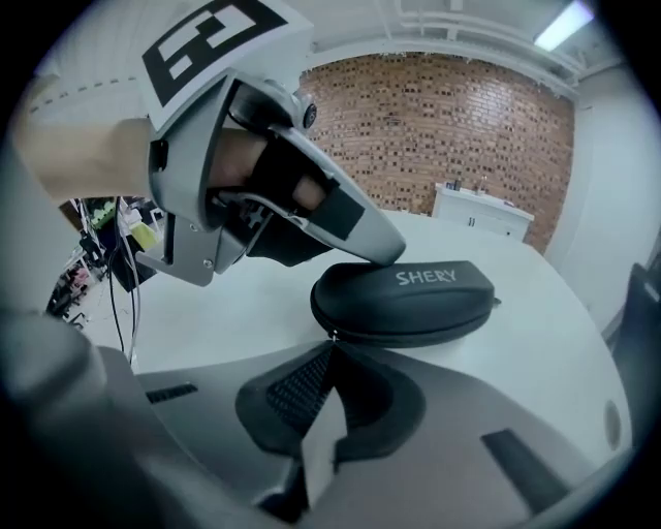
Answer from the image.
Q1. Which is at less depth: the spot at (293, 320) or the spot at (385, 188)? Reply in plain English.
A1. Should be the spot at (293, 320).

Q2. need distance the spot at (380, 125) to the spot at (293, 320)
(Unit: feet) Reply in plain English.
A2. Estimated: 7.0 ft.

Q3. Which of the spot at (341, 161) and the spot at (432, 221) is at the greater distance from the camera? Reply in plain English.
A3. The spot at (341, 161), by depth.

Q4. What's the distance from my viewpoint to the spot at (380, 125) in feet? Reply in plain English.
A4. It's roughly 4.5 ft from the lens.

